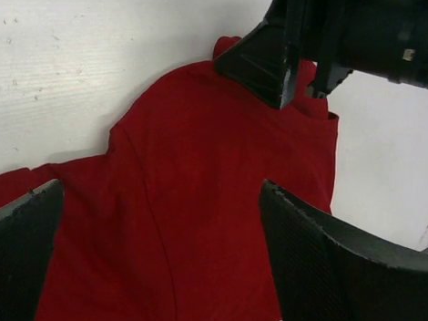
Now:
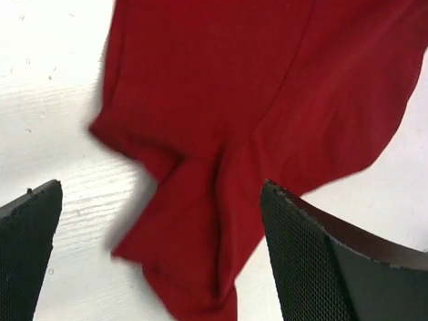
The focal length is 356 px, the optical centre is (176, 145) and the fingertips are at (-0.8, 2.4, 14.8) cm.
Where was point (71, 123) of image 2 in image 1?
[57, 141]
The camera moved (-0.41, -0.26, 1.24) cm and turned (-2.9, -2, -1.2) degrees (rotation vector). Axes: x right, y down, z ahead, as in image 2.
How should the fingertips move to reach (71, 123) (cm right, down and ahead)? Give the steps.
Same point in image 1: (57, 141)
Lens distortion: small
Corrected for the turn = (57, 141) rotated by (2.9, 2, 1.2) degrees = (71, 121)
Parallax in y = 121 - 123 = -2 px, too small to triangulate
Estimated depth: about 26.5 cm
Right of the camera = (x - centre x) * depth / focal length = (71 - 176) * 26.5 / 356 = -7.8 cm
Down from the camera = (y - centre y) * depth / focal length = (123 - 145) * 26.5 / 356 = -1.6 cm
From the fingertips = (right, down, depth) - fingertips = (-7.8, -1.6, 26.5) - (-0.8, 2.4, 14.8) = (-7.0, -4.0, 11.7) cm
Between the fingers? no
